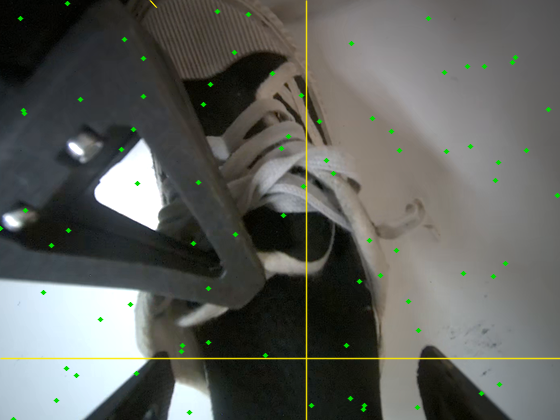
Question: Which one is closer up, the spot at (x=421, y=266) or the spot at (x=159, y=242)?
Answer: The spot at (x=159, y=242)

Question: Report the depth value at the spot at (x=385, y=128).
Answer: 172 mm

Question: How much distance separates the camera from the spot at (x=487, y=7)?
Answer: 164 mm

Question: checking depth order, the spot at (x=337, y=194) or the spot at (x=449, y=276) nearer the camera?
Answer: The spot at (x=337, y=194)

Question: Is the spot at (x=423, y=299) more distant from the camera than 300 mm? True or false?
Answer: False

